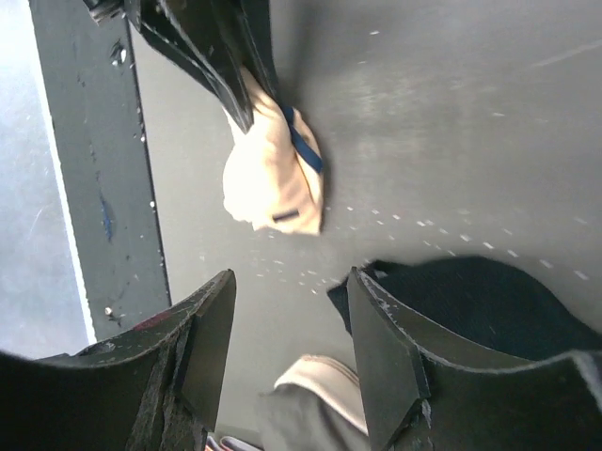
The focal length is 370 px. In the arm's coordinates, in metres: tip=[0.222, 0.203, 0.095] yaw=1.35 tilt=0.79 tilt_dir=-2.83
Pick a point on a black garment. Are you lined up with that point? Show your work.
Black garment: pixel (467, 293)
Spot straight below the gripper: (358, 235)
Gap right in the picture ≈ 0.064 m
Gap up in the picture ≈ -0.020 m
Picture right, in the arm's axes = (cos(yaw), sin(yaw)) = (cos(1.35), sin(1.35)) = (0.219, 0.976)
Picture up, in the arm's axes = (-sin(yaw), cos(yaw)) = (-0.976, 0.219)
Move = gap right × picture right + gap up × picture up = 0.064 × (0.219, 0.976) + (-0.020) × (-0.976, 0.219) = (0.034, 0.058) m
Target = tip + move = (0.222, 0.203) + (0.034, 0.058) = (0.256, 0.261) m
Length of the move = √(0.034² + 0.058²) = 0.067 m
Lined up (within 0.02 m)? 0.067 ≥ 0.02, so no
